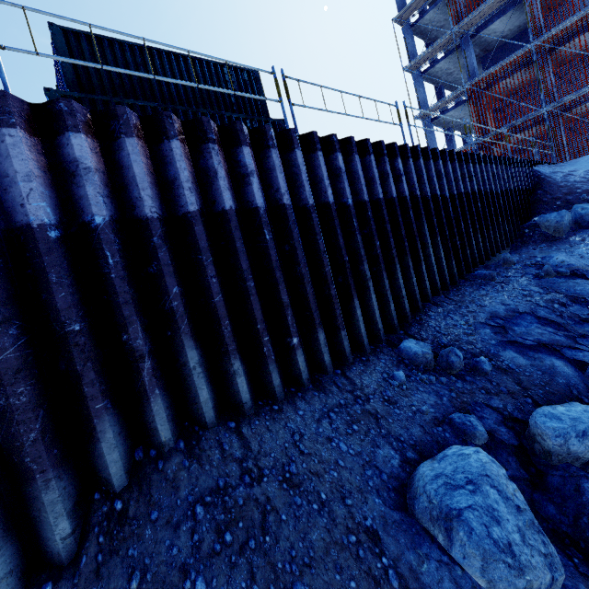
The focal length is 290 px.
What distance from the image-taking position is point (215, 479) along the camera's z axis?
10.3ft

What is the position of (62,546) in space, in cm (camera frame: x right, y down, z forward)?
(-207, 225, 263)

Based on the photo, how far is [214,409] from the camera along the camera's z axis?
142 inches

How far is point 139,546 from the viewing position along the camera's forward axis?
107 inches

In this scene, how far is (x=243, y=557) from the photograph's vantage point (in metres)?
2.72

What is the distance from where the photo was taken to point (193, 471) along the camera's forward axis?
3.14m

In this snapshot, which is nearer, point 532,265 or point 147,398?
point 147,398

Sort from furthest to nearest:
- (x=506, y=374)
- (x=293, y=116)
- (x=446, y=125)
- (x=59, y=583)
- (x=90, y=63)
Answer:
(x=446, y=125) → (x=293, y=116) → (x=506, y=374) → (x=90, y=63) → (x=59, y=583)

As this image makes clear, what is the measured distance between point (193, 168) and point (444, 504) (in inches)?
183

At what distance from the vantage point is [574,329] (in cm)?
592

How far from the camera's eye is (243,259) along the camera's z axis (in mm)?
4000

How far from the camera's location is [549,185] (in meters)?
12.6

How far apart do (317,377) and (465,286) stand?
522cm

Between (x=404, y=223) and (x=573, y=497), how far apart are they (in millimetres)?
5205

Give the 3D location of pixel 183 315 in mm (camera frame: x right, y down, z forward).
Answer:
(-1302, 243, 3457)

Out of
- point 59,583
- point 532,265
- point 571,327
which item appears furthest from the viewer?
point 532,265

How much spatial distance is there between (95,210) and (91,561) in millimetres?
3280

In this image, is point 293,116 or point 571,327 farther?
point 571,327

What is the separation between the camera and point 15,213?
2.73 meters

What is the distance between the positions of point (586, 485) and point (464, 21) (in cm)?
2869

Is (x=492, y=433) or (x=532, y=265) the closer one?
(x=492, y=433)

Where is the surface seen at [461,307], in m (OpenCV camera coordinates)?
(3.76, 0.30, 6.63)

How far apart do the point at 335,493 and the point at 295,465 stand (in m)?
0.51
